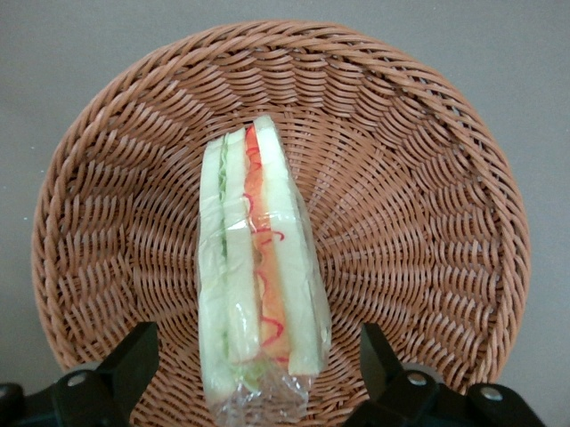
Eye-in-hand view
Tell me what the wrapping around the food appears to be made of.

Clear plastic film

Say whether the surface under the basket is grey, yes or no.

Yes, the surface is grey.

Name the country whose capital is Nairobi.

Nairobi is the capital of Kenya.

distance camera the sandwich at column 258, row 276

0.144 m.

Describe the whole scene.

A sandwich in clear wrapping lies in a round, brown woven basket on a plain grey surface. Two black gripper fingers reach in from the bottom corners of the view.

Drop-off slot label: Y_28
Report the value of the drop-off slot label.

The drop-off slot label is Y_28.

